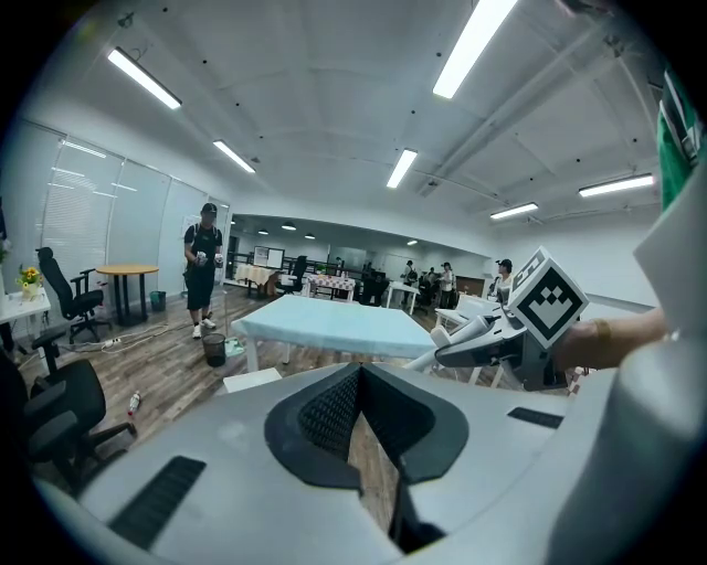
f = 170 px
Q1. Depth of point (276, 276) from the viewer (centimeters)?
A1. 367.4 centimeters

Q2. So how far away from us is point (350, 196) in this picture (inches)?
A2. 152.4 inches

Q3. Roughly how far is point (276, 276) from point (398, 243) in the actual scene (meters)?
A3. 3.859 meters

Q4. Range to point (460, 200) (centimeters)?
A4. 380.8 centimeters

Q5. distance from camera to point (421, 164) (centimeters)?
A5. 296.4 centimeters

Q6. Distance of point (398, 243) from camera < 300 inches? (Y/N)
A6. Y

